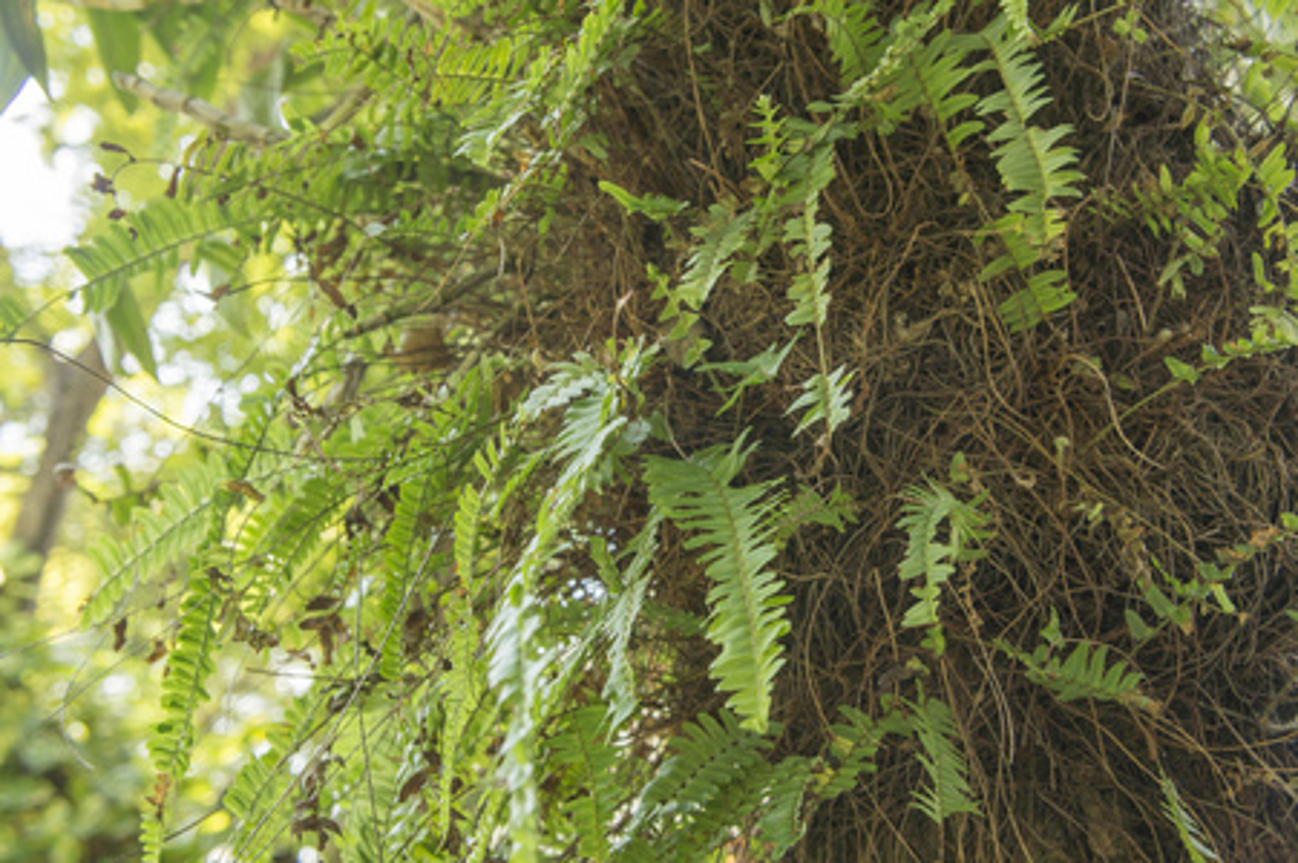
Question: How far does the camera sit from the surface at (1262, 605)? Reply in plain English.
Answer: About 38.7 inches from the camera.

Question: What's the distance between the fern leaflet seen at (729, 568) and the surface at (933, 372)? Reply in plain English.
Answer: The distance is about 11.6 inches.

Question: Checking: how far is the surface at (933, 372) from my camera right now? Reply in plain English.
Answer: 39.3 inches from the camera.

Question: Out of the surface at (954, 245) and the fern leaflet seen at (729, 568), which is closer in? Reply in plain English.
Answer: That's the fern leaflet seen at (729, 568).

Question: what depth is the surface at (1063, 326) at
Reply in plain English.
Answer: Depth: 38.1 inches.

